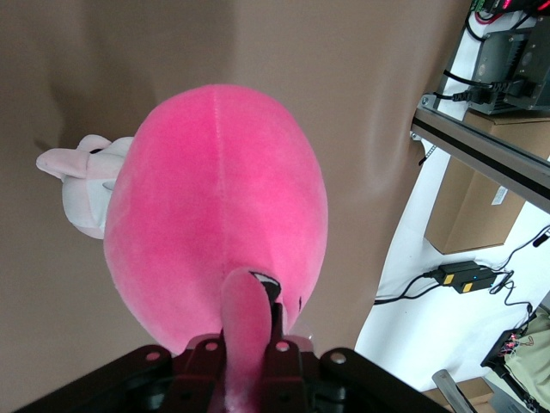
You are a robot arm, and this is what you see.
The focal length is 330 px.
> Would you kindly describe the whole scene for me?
A pink plush toy with a white part at one side is at the black gripper, against a plain brownish surface. To the right there is a metal bar, a cardboard box, and some black electronic devices with cables on a white surface.
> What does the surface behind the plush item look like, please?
A plain, smooth, brownish surface
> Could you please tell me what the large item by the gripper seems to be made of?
It seems to be made of soft, plush fabric.
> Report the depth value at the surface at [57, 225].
50.6 centimetres.
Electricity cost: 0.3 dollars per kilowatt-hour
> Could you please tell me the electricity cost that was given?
The electricity cost given is 0.3 dollars per kilowatt-hour.
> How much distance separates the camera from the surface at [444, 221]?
68.7 centimetres.
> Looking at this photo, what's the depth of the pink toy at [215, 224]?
16.2 centimetres.
